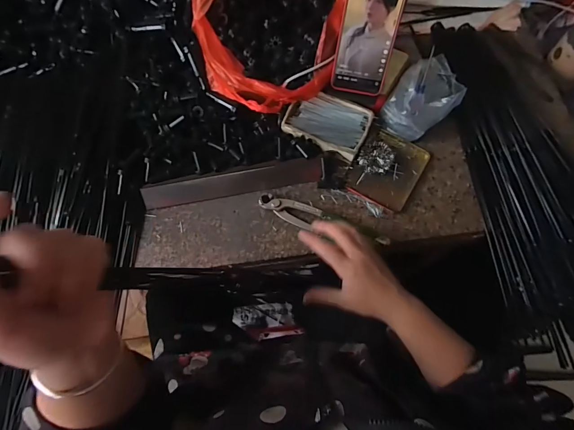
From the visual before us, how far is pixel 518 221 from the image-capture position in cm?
49.2

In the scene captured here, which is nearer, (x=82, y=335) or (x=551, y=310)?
(x=82, y=335)

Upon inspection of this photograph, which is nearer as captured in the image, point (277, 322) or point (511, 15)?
point (511, 15)

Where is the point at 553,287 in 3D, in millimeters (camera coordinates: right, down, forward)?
(358, 98, 460)

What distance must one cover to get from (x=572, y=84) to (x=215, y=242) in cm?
69.0

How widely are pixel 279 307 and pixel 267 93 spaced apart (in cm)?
83.7

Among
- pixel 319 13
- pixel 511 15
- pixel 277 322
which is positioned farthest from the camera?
pixel 277 322

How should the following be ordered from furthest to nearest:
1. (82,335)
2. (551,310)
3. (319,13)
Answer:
(319,13) > (551,310) > (82,335)

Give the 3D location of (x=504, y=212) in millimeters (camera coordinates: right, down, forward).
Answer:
(318, -4, 503)

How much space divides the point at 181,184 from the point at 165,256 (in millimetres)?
113

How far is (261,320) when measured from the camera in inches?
47.16

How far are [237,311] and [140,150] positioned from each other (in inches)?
31.88

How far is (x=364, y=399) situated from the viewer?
1.017 feet

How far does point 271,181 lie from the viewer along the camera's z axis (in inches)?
21.49

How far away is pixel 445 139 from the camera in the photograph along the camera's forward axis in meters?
0.563

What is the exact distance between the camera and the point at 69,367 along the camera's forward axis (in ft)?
0.731

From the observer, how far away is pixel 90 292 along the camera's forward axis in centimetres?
21.4

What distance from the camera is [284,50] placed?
527mm

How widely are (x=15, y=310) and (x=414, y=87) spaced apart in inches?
21.40

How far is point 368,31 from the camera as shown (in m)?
0.476

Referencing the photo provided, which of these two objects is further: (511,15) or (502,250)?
(511,15)

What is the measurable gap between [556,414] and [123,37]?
0.764 m

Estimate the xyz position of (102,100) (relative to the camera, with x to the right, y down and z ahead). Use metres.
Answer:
(-0.294, -0.182, 0.546)
